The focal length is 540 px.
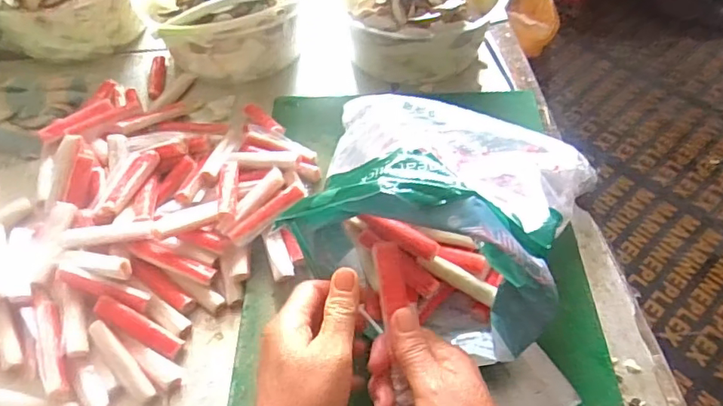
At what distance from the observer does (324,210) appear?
0.419 meters

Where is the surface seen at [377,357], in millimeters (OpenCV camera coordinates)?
(11, 105, 366)

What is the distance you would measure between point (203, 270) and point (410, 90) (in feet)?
1.174

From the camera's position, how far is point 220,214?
0.524 metres

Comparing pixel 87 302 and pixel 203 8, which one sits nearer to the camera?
pixel 87 302

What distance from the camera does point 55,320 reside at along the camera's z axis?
1.583ft

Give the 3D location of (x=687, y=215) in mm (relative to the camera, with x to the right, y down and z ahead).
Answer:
(641, 25, 1063)

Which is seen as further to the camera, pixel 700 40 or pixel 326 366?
pixel 700 40

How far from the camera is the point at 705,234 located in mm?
1039

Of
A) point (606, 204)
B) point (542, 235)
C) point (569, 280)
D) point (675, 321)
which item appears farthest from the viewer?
point (606, 204)

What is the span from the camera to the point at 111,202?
54.0 centimetres

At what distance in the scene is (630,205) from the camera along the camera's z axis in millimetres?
1085

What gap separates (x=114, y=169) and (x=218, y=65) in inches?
7.23

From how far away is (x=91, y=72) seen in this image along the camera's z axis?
738mm

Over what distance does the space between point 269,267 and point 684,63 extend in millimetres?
1216

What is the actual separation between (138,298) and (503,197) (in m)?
0.339

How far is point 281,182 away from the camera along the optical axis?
0.564 m

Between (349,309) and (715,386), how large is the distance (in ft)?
2.612

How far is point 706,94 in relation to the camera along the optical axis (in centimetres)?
126.6

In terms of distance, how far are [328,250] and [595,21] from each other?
4.222 feet

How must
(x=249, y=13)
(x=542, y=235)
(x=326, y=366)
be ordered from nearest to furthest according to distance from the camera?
(x=326, y=366), (x=542, y=235), (x=249, y=13)

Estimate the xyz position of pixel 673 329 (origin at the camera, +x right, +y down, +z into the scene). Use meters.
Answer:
(0.534, 0.216, 0.923)

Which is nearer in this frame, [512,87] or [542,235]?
[542,235]
